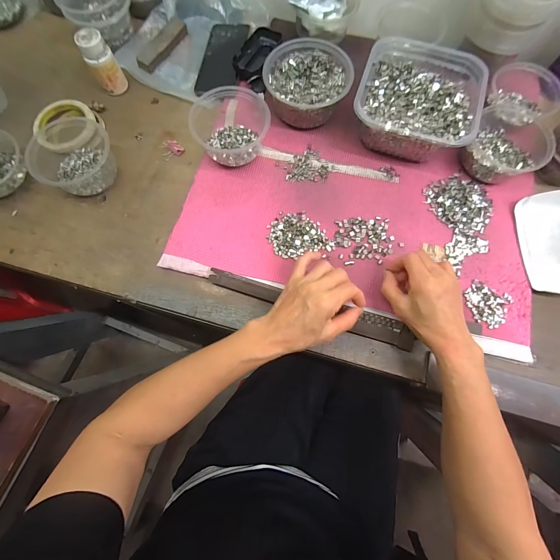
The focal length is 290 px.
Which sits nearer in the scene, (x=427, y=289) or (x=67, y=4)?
(x=427, y=289)

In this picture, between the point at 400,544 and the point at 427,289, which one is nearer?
the point at 427,289

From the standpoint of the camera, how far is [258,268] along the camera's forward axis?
0.417 metres

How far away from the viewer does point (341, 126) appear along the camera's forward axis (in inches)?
18.64

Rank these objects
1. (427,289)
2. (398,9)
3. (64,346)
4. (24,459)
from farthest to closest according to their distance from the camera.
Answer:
(64,346) > (398,9) > (24,459) > (427,289)

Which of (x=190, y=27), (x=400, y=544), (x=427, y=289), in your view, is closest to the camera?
(x=427, y=289)

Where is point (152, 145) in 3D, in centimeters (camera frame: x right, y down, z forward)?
(-21.6, -22.8, 48.4)

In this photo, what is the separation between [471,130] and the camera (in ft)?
1.288

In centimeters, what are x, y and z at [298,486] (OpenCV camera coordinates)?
(2.8, 31.1, 42.9)

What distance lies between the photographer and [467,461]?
0.987 ft

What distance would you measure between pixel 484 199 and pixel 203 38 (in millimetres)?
568

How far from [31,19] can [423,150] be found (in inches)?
30.90

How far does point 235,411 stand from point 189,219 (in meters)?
0.348

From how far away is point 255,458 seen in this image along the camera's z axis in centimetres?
44.9

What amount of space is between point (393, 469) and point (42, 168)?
0.721m

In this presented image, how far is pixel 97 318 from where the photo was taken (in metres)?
0.901

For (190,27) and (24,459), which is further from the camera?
(190,27)

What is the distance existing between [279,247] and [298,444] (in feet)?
1.103

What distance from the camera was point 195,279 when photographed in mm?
418

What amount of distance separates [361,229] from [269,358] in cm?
23.6

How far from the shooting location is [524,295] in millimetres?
401

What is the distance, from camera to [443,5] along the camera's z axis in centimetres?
45.5

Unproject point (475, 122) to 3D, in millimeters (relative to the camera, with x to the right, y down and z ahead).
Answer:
(270, -218, 393)
